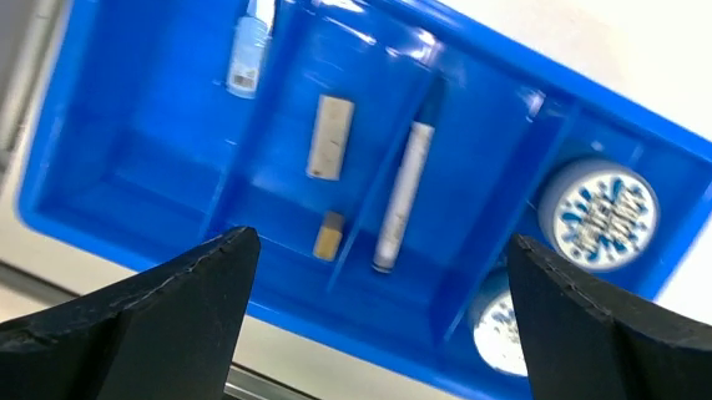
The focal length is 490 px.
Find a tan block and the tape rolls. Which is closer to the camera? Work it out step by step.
Tan block: pixel (328, 236), depth ≈ 32.2 cm
Tape rolls: pixel (599, 209), depth ≈ 27.7 cm
Comparison: 27.7 < 32.2
Closer: tape rolls
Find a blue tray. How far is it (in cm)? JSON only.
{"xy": [698, 151], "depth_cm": 25.8}
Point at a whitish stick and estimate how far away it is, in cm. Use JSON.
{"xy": [252, 33], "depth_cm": 29.8}
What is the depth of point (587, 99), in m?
0.251
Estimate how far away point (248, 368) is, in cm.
38.7
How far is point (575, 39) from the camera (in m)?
0.324
